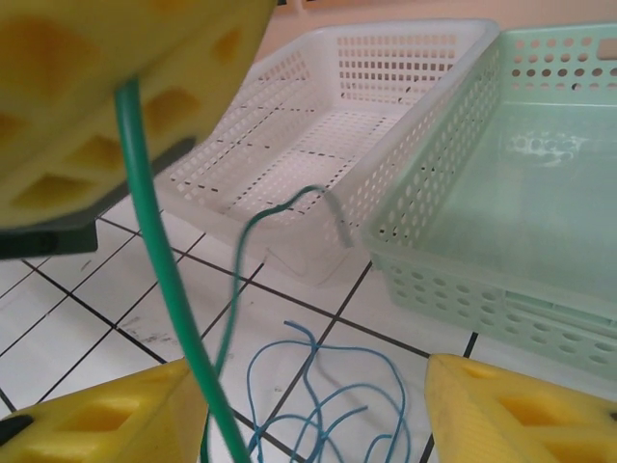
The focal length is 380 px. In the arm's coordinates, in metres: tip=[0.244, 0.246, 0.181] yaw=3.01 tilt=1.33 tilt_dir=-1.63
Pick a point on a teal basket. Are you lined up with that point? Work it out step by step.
Teal basket: at (492, 238)
Where the gripper would land if lowered straight down: (316, 376)
Gap right in the image ≈ 0.111 m
Gap up in the image ≈ 0.190 m
Image right, in the arm's axes = (cos(yaw), sin(yaw)) = (cos(3.01), sin(3.01)) = (-0.991, 0.131)
Image up, in the arm's axes = (-sin(yaw), cos(yaw)) = (-0.131, -0.991)
Move = gap right × image right + gap up × image up = 0.111 × (-0.991, 0.131) + 0.190 × (-0.131, -0.991) = (-0.135, -0.174) m
Target = tip + move = (0.244, 0.246) + (-0.135, -0.174) = (0.109, 0.072) m
Distance to move = √((-0.135)² + (-0.174)²) = 0.220 m
Lined up (within 0.02 m)? 0.220 ≥ 0.02, so no
